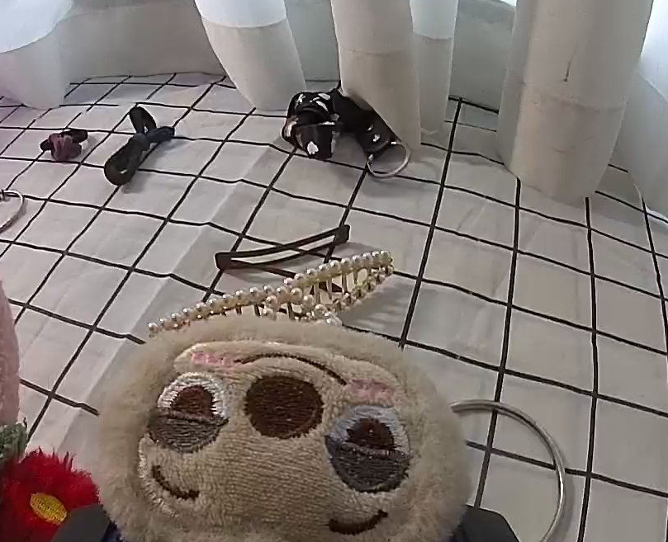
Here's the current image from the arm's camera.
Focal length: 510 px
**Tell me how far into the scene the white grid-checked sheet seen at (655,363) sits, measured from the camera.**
22.0 cm

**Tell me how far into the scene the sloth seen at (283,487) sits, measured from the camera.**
7.8 cm

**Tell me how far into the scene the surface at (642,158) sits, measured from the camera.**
29.8 cm

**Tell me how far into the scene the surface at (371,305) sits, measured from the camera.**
23.8 cm

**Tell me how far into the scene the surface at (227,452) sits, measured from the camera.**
8.1 cm

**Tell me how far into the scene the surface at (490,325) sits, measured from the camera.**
23.2 cm

